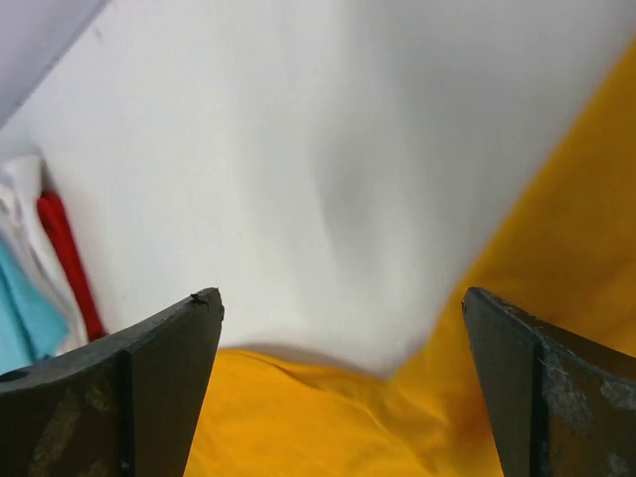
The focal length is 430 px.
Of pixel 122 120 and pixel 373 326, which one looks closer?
pixel 373 326

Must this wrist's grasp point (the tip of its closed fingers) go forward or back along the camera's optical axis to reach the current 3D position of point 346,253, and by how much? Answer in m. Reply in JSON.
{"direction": "forward", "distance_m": 0.054}

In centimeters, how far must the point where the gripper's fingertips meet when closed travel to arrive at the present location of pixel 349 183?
6.2

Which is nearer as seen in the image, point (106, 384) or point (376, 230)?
point (106, 384)

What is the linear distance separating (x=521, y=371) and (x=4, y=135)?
0.58 meters

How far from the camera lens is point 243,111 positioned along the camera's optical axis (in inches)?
8.97

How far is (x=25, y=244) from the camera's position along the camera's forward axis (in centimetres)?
40.9

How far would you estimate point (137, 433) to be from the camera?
91mm

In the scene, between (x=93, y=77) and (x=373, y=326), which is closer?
(x=373, y=326)

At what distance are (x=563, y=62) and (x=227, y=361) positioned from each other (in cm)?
25.3

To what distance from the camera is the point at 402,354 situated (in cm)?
19.3

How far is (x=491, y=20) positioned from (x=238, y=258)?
18.2 centimetres

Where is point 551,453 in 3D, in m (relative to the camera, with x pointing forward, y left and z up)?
(0.084, -0.048, -0.044)

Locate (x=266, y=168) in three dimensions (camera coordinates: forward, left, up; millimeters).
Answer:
(226, 26, 36)

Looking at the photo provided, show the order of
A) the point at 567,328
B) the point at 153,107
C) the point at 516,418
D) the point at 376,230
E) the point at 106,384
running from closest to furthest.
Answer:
1. the point at 106,384
2. the point at 516,418
3. the point at 567,328
4. the point at 376,230
5. the point at 153,107

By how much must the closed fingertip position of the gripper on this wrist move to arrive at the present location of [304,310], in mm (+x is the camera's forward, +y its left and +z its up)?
(82, 16, -19)

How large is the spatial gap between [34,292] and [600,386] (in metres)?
0.45

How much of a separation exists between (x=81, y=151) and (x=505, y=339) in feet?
1.24

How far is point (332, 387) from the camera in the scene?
224 millimetres

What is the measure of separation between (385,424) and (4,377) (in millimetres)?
166

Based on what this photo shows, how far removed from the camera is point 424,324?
18.1 cm

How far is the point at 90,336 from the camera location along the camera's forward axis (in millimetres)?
430

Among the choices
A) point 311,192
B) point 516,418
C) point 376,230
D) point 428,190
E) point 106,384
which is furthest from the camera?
point 311,192

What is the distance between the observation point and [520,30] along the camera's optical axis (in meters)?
0.13

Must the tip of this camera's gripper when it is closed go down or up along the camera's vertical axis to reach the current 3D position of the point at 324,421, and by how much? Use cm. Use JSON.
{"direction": "down", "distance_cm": 8.2}

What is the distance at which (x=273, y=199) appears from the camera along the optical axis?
22.8 cm

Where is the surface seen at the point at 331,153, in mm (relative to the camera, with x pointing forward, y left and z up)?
(195, -6, 38)
